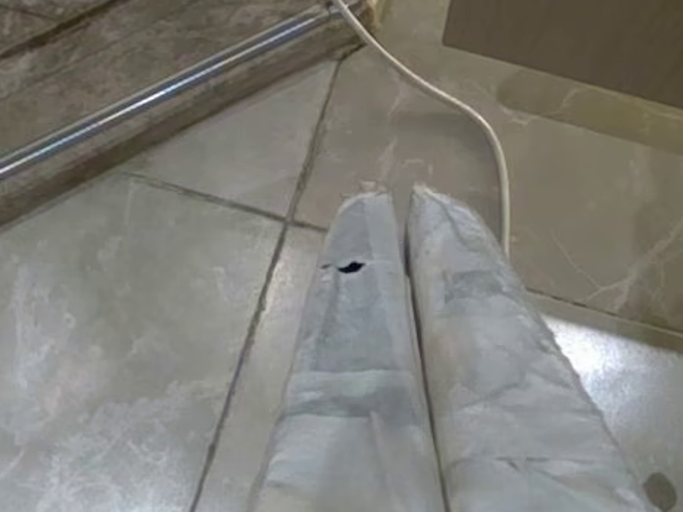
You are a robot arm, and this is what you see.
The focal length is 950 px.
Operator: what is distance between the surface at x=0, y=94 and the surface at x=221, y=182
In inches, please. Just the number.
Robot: 7.2
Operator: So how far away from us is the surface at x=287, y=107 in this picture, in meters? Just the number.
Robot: 0.740
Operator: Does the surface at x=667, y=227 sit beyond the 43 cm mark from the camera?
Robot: Yes
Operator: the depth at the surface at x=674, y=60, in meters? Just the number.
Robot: 0.494
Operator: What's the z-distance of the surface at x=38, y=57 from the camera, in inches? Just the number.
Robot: 28.7
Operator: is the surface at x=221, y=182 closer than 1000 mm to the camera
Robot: Yes
